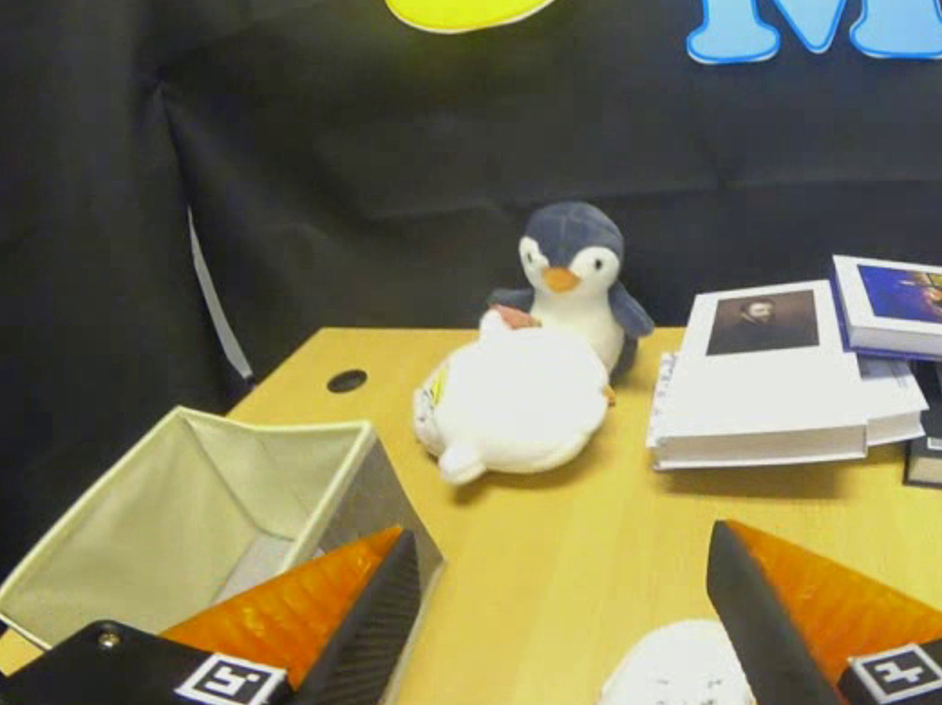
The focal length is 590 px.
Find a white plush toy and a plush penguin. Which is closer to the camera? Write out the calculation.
White plush toy: at (516, 396), depth ≈ 49.4 cm
Plush penguin: at (572, 297), depth ≈ 58.3 cm
Depths: 49.4 < 58.3
Answer: white plush toy
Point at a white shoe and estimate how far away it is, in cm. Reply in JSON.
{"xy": [677, 700], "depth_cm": 24.8}
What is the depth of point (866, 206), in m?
0.690
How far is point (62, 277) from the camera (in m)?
0.716
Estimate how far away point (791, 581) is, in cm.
10.6
